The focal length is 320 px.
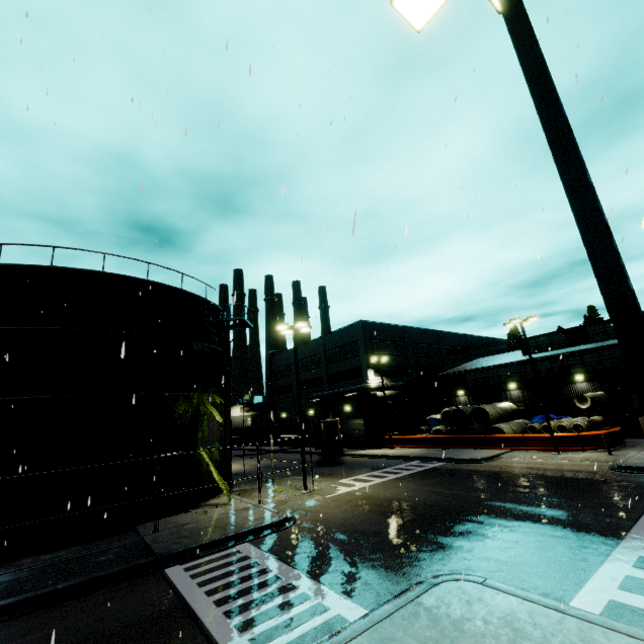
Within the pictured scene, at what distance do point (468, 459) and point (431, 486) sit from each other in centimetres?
754

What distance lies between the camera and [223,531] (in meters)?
12.8

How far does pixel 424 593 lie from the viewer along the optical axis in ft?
23.6

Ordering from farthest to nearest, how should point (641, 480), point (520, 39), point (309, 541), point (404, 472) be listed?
point (404, 472) > point (641, 480) > point (309, 541) > point (520, 39)

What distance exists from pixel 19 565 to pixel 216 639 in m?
10.2

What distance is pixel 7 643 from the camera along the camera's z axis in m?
7.30

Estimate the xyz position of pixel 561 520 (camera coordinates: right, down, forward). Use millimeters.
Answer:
(8320, 6951, 11235)

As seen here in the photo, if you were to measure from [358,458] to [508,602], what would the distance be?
2600 centimetres

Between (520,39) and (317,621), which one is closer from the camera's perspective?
(520,39)

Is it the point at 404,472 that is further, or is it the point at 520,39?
the point at 404,472

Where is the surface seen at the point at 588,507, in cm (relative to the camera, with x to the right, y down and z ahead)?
(1010, 707, 1224)

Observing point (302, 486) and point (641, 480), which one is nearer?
point (641, 480)

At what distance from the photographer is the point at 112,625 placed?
7609mm

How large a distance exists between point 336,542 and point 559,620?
273 inches

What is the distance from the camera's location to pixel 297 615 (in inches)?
288

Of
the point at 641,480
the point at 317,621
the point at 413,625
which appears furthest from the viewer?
the point at 641,480

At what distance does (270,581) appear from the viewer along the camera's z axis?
8.94m

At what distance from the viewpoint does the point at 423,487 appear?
17.7m

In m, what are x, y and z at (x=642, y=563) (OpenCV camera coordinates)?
(8.00, 6.05, 8.07)

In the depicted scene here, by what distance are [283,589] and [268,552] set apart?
9.01ft

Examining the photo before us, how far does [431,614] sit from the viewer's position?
21.2 feet

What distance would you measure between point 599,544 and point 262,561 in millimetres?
9993

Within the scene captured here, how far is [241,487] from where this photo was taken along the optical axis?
71.9 ft
